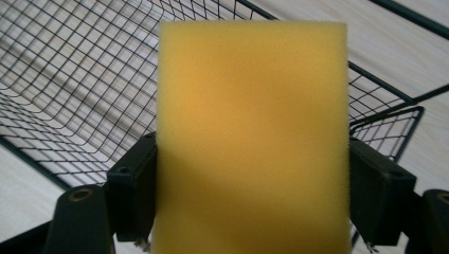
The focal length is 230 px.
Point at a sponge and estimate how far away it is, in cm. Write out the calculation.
Location: (253, 198)
Opposite edges: (157, 137), (347, 137)
Size in the image = 347 − 157 = 190 px
Real size ≈ 6.6 cm
Distance = focal length × real size / size in the image = 230 × 6.6 / 190 = 8.0 cm
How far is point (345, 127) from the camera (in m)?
0.08
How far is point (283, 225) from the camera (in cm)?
7.7
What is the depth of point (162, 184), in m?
0.08
